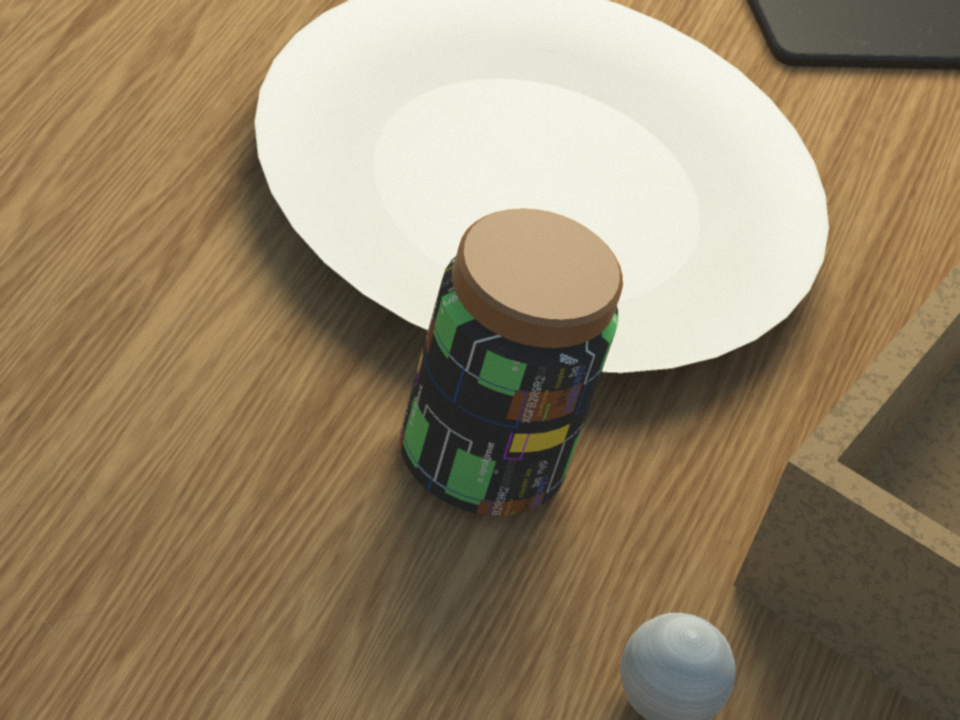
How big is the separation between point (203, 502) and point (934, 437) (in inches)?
12.71

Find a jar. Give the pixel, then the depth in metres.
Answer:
(511, 361), 0.888 metres

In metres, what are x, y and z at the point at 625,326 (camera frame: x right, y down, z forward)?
(0.063, -0.014, 1.035)

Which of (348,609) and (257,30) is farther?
(257,30)

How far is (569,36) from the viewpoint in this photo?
116.7 centimetres

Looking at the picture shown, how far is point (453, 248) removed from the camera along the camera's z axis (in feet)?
3.46

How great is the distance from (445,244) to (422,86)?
10.7cm

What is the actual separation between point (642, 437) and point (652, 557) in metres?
0.07

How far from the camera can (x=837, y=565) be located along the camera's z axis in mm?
919

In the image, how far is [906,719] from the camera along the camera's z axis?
92.7cm

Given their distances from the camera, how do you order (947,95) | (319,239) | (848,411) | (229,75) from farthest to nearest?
(947,95)
(229,75)
(319,239)
(848,411)

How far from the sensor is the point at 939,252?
1131 mm

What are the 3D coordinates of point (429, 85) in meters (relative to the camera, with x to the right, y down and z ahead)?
(-0.024, -0.130, 1.131)

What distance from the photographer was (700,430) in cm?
101.4

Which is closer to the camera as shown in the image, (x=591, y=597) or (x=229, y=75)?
(x=591, y=597)

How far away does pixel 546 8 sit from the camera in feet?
3.85

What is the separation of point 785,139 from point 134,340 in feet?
1.11

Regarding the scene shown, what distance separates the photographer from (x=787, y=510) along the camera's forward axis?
0.92 metres
